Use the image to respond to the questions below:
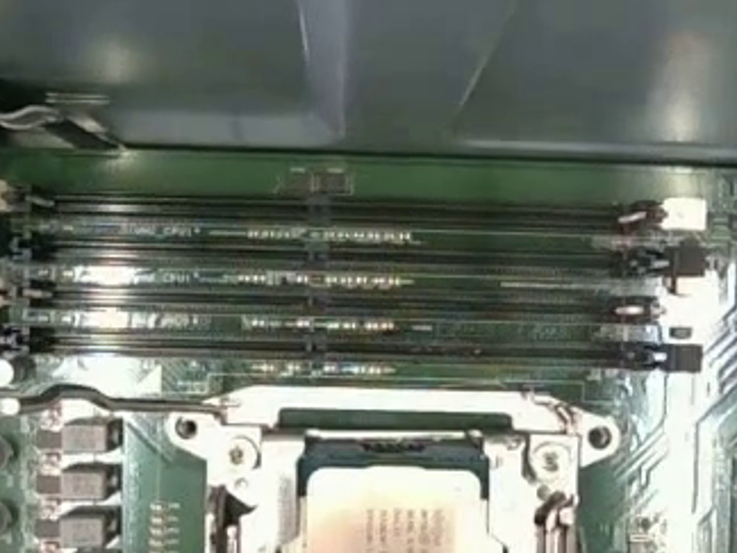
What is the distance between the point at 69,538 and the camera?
0.645ft

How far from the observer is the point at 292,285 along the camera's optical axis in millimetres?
206

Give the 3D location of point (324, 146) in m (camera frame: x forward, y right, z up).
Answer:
(0.206, -0.010, 0.029)

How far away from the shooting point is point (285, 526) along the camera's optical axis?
0.644 ft

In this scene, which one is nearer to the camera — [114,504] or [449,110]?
[449,110]

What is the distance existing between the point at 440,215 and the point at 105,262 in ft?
0.251

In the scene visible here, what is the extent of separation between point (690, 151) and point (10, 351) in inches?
6.16

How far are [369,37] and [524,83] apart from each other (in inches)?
1.34

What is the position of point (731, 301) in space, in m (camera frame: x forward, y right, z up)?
(0.209, 0.085, -0.006)

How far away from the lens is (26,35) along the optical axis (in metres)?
0.143

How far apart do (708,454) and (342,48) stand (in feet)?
0.431

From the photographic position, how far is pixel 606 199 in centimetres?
20.7

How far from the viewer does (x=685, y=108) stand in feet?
0.553

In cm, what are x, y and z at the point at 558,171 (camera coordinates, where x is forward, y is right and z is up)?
(20.7, 4.3, 2.4)

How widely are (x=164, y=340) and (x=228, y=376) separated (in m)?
0.017

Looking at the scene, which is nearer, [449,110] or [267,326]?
[449,110]

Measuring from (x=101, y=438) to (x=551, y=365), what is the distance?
0.338ft

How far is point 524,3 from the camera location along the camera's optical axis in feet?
0.385

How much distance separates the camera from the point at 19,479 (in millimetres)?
204

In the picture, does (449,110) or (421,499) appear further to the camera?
(421,499)

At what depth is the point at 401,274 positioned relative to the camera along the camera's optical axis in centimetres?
20.6
